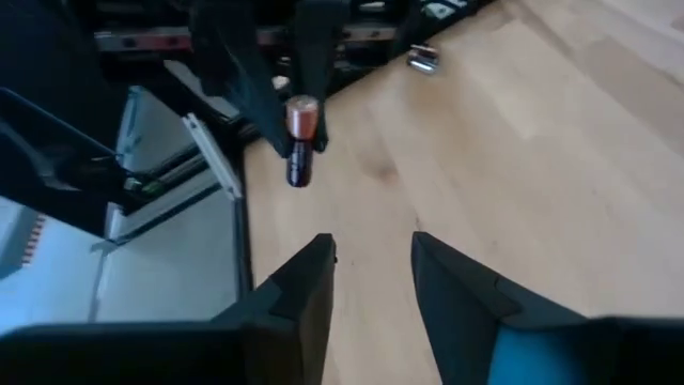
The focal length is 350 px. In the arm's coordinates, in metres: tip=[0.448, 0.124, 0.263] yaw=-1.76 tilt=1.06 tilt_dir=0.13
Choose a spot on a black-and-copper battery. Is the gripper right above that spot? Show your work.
Black-and-copper battery: pixel (302, 105)
Where the gripper would land: (501, 369)
Offset right in the picture ≈ -0.029 m
Offset up in the picture ≈ 0.078 m
Picture right, in the arm's axes = (cos(yaw), sin(yaw)) = (cos(-1.76), sin(-1.76)) = (-0.188, -0.982)
Picture up, in the arm's axes = (-sin(yaw), cos(yaw)) = (0.982, -0.188)
Move = offset right × picture right + offset up × picture up = -0.029 × (-0.188, -0.982) + 0.078 × (0.982, -0.188) = (0.082, 0.014) m
New position = tip + move = (0.448, 0.124) + (0.082, 0.014) = (0.530, 0.138) m
Length of the move = √(0.082² + 0.014²) = 0.083 m
Lined up (within 0.02 m)? 0.083 ≥ 0.02, so no
